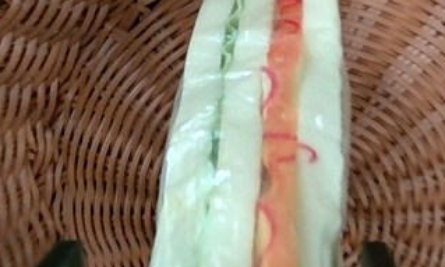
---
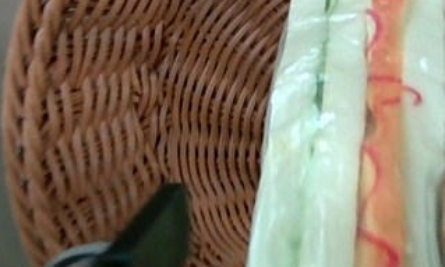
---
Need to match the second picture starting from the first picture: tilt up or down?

down

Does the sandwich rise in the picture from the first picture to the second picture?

yes

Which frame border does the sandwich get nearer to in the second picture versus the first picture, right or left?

right

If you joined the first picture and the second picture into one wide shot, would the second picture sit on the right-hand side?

no

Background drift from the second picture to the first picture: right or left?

left

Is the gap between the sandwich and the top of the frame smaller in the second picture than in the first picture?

yes

